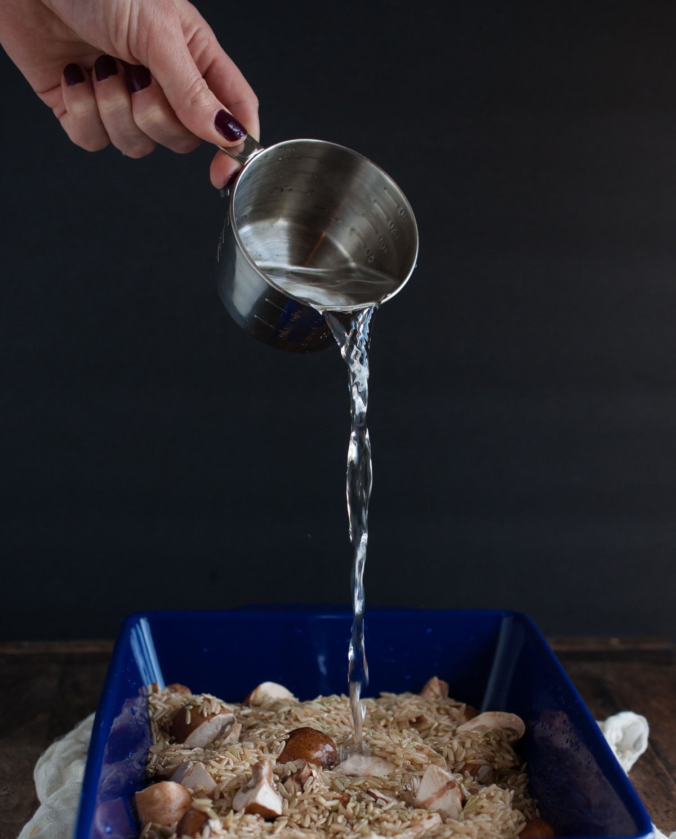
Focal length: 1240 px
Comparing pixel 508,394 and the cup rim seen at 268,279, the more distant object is pixel 508,394.
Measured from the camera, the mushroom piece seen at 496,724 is 52.2cm away.
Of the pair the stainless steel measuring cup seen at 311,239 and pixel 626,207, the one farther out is pixel 626,207.
